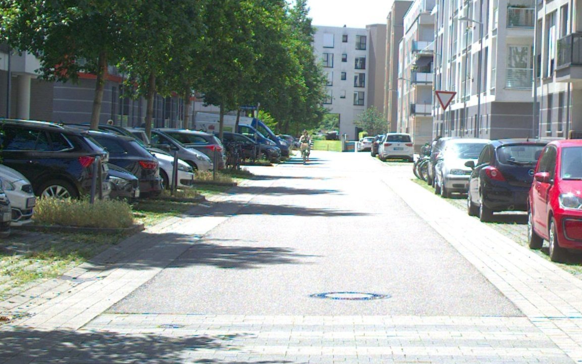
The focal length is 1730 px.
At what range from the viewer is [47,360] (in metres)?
11.5

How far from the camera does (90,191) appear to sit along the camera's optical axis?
27.4 m

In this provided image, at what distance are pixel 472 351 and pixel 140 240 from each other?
40.0ft

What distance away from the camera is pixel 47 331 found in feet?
43.2

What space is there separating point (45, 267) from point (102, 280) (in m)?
0.95

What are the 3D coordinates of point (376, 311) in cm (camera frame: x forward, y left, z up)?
(1499, -75, -112)

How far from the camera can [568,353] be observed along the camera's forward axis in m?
12.3

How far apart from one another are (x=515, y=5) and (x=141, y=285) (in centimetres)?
6370

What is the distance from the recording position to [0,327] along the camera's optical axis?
13.6 meters

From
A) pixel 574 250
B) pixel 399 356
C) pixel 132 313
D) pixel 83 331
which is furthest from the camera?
pixel 574 250

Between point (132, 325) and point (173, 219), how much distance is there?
634 inches

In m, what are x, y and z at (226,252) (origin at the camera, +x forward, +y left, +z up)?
(22.27, 0.82, -0.90)

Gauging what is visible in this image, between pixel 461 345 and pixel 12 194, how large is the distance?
29.9ft

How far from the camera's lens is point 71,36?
36.2 metres

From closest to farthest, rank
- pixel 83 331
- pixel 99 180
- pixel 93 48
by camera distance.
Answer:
1. pixel 83 331
2. pixel 99 180
3. pixel 93 48

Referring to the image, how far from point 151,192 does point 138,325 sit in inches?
650

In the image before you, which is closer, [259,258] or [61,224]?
[259,258]

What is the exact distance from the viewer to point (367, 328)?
1374cm

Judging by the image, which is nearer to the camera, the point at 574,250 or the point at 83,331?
the point at 83,331

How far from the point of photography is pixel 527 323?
14.4 meters

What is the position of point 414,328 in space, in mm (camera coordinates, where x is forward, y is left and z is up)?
(13731, -979, -1157)

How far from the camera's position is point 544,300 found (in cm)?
1613

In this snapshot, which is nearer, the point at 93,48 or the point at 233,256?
the point at 233,256
